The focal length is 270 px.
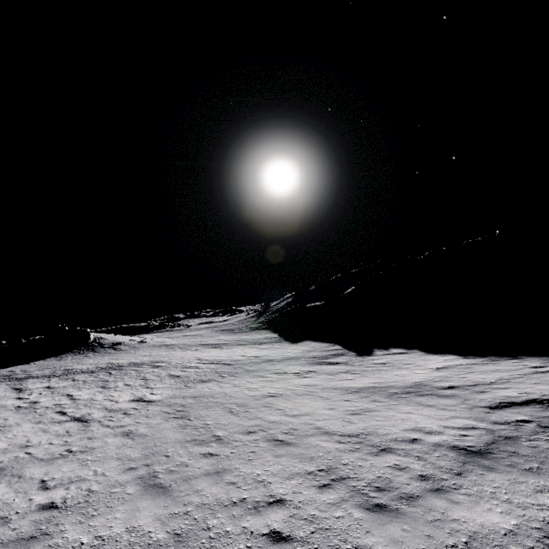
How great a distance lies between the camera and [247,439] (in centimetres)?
1007

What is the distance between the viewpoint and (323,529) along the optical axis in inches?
228

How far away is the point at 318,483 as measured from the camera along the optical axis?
7.34m

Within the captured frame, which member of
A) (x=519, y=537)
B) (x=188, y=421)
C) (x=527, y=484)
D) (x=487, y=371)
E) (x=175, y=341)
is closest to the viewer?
(x=519, y=537)

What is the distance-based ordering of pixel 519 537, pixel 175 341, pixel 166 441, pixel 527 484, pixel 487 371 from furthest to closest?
pixel 175 341, pixel 487 371, pixel 166 441, pixel 527 484, pixel 519 537

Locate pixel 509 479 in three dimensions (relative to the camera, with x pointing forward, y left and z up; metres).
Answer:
(7.09, -6.06, -5.29)

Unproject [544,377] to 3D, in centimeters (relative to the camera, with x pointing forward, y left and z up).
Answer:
(1393, -1369, -520)

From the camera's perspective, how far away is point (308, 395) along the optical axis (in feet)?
49.9

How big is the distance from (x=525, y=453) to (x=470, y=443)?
52.8 inches

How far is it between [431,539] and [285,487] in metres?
3.38

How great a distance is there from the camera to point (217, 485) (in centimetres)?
744

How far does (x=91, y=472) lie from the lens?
837 centimetres

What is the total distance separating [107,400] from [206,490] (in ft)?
38.5

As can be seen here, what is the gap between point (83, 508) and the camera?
677cm

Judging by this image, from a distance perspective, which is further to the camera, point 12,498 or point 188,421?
point 188,421

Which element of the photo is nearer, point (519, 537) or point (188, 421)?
point (519, 537)

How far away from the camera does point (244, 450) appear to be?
9.27m

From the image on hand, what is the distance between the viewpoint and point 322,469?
7.96 metres

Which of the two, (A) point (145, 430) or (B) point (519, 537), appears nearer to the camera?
(B) point (519, 537)

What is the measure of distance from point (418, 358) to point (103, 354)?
3627 cm

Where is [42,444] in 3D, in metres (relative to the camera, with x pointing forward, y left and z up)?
(10.39, 8.78, -6.45)

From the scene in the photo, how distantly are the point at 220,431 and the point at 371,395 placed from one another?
26.4 feet

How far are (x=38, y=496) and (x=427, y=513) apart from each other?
9.77 m
